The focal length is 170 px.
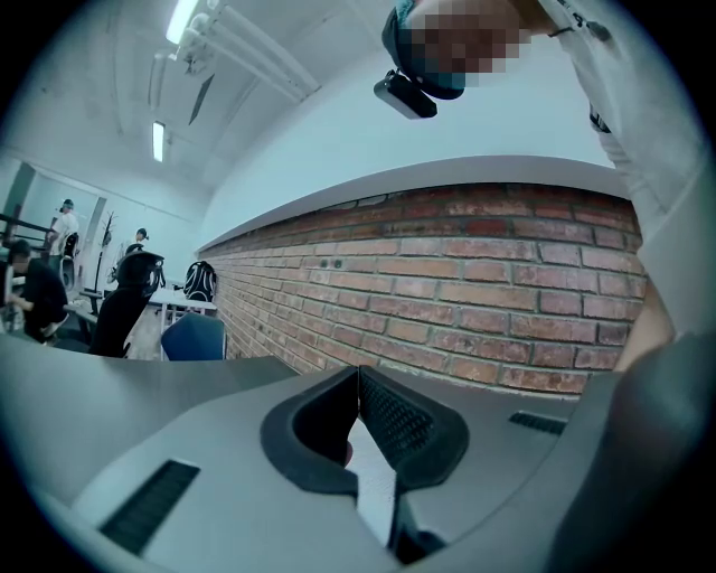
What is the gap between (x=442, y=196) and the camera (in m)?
0.447

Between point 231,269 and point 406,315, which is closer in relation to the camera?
point 406,315

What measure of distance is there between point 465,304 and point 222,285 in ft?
6.224

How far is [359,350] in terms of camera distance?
0.488 meters

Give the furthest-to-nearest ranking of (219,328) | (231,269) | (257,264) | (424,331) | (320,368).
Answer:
1. (231,269)
2. (257,264)
3. (219,328)
4. (320,368)
5. (424,331)

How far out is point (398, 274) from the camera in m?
0.476

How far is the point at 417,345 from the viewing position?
0.407 meters

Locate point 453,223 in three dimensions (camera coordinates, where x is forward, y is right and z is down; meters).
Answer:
(0.418, 0.268, -0.168)

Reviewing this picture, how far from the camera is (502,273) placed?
0.332m

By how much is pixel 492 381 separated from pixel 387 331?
0.292 metres

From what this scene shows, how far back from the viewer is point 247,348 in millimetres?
872

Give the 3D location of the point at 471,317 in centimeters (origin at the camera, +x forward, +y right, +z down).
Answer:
(35.4, 27.2, 8.0)

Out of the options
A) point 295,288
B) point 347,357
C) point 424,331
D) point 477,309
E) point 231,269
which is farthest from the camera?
point 231,269

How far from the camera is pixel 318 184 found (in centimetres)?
56.5

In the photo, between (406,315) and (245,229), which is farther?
(245,229)

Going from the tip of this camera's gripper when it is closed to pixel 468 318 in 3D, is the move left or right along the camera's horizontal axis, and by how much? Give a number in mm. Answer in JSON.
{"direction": "right", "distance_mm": 257}

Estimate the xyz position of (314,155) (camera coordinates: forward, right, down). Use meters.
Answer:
(0.643, -0.189, -0.580)

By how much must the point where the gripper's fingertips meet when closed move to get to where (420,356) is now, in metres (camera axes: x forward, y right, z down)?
(0.285, 0.152, 0.131)

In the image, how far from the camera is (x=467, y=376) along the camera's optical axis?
32.7 centimetres

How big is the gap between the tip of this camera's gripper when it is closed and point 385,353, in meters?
0.369

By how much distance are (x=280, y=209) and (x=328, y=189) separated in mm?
327

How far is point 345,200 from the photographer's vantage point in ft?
1.943

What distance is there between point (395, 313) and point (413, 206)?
1.108 ft

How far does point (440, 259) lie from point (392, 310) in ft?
0.629

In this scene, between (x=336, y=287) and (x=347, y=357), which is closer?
(x=347, y=357)

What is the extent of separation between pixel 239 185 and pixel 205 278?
104.0cm

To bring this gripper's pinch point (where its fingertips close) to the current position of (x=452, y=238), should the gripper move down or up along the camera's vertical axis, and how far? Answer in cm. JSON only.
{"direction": "up", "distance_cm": 17.4}
